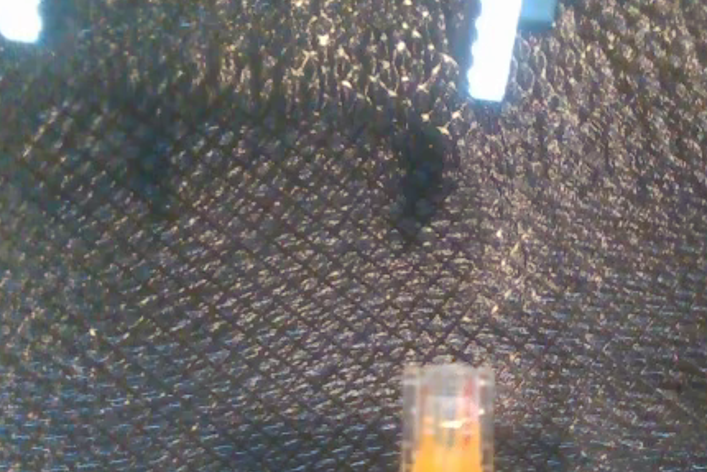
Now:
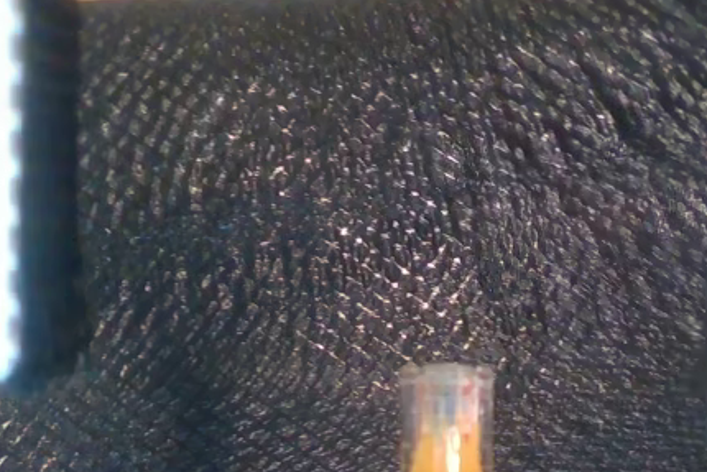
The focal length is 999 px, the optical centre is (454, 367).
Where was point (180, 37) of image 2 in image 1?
out of view
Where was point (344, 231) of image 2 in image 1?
[325, 41]
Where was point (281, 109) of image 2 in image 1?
out of view
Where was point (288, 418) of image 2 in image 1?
[249, 250]
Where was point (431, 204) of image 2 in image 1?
[427, 18]
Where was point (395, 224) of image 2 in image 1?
[384, 38]
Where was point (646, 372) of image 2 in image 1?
[656, 228]
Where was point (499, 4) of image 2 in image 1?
out of view
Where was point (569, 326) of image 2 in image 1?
[574, 169]
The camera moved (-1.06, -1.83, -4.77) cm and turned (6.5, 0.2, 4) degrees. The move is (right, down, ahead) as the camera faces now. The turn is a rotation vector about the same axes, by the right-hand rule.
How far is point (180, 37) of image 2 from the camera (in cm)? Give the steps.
Same point in image 1: out of view, so can't triangulate
Estimated depth ≈ 50.7 cm
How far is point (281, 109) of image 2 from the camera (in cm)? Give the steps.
Same point in image 1: out of view, so can't triangulate
Estimated depth ≈ 49.8 cm
